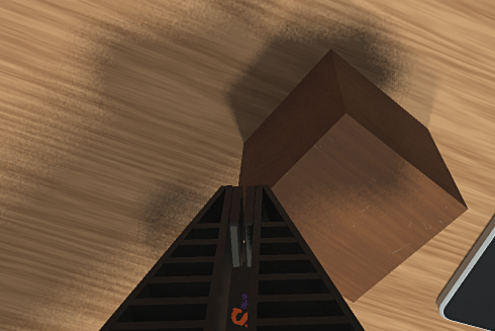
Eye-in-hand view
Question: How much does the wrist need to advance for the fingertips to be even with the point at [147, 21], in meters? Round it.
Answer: 0.11

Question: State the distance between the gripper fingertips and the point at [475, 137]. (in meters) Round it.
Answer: 0.16

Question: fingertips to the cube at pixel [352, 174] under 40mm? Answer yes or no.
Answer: no

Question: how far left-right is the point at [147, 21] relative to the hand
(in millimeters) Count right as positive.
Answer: -47

